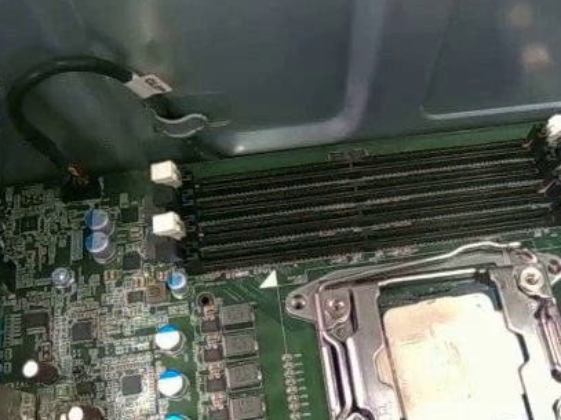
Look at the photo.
In camera coordinates, the cpu located at 452,364 has a depth of 17.4 cm.
Pixel 335,135 lies at roughly 22.0 cm from the camera.
The estimated distance from the cpu located at 452,364 to the grey case wall located at 288,14 is 12.1 cm.
The vector from pixel 265,6 to pixel 356,309 has a length of 9.9 cm.
In camera coordinates, the grey case wall located at 288,14 has a depth of 16.5 cm.
